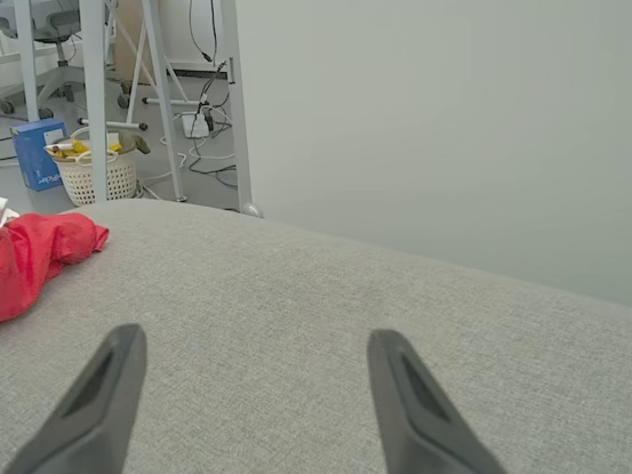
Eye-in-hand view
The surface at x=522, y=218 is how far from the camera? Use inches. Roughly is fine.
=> Approximately 25 in.
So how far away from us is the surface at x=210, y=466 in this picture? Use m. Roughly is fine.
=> Somewhere near 0.24 m.
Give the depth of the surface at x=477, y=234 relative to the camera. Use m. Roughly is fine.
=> The surface at x=477, y=234 sits about 0.67 m away.
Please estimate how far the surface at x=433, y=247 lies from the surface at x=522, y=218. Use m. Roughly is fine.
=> It comes to 0.11 m.
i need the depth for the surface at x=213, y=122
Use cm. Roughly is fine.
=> Its depth is about 227 cm.
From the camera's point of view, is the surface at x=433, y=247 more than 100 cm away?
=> no
